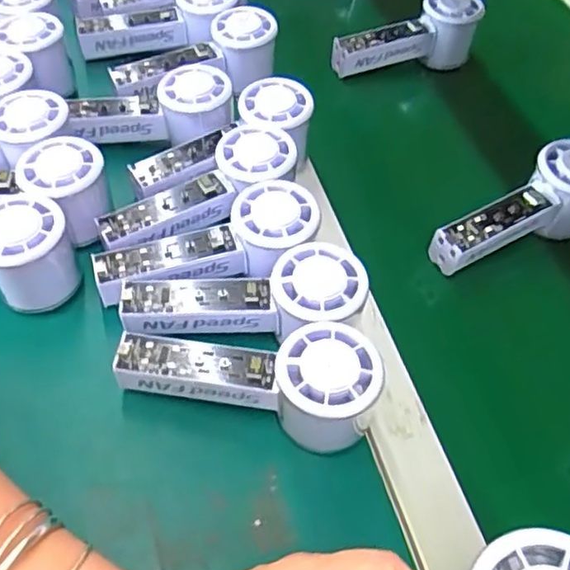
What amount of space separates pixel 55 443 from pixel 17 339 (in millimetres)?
76

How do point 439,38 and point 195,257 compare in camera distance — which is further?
point 439,38

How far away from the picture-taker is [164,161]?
0.461m

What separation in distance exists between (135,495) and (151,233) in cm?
17.0

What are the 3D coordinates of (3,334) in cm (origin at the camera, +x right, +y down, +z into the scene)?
(-18.4, 3.2, 39.9)

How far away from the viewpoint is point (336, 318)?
36.8 cm

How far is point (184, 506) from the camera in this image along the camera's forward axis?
35.2 centimetres

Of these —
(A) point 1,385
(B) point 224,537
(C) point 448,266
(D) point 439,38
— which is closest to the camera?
(B) point 224,537

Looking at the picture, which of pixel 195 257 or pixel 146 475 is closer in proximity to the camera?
pixel 146 475

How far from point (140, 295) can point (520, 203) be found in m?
0.293

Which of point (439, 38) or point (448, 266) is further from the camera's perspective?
point (439, 38)

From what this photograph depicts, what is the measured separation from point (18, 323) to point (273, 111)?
241 mm

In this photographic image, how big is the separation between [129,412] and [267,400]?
0.088 meters

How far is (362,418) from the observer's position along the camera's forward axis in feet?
1.253

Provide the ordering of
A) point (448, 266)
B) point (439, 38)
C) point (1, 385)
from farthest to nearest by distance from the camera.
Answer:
1. point (439, 38)
2. point (448, 266)
3. point (1, 385)

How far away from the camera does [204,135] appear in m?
0.484

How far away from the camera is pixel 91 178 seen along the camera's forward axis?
411 mm

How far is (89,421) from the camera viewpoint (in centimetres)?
38.0

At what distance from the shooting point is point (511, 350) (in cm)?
50.3

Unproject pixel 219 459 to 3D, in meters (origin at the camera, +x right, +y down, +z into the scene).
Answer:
(-0.039, 0.103, 0.369)

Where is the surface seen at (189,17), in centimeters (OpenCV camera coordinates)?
(-8.8, -24.5, 56.5)

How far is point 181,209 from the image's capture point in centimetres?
43.5

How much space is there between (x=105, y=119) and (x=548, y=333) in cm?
38.8
